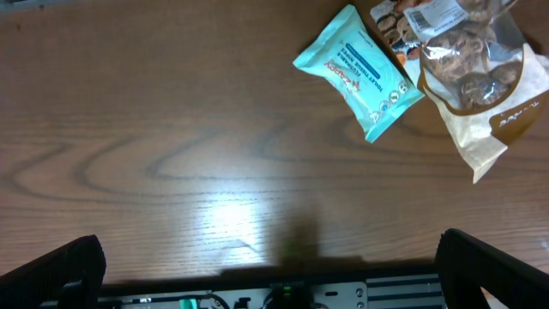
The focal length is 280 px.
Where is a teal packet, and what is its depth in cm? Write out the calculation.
Location: (344, 57)
Opposite edges: (321, 33), (401, 114)
Span in pixels = √((401 − 321)² + (114 − 33)²) = 114 px
Actual span ≈ 12.4 cm
Distance from the camera = focal length × actual span / span in pixels = 280 × 12.4 / 114 = 30.5 cm
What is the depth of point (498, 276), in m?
0.067
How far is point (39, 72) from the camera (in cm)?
33.4
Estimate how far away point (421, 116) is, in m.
0.330
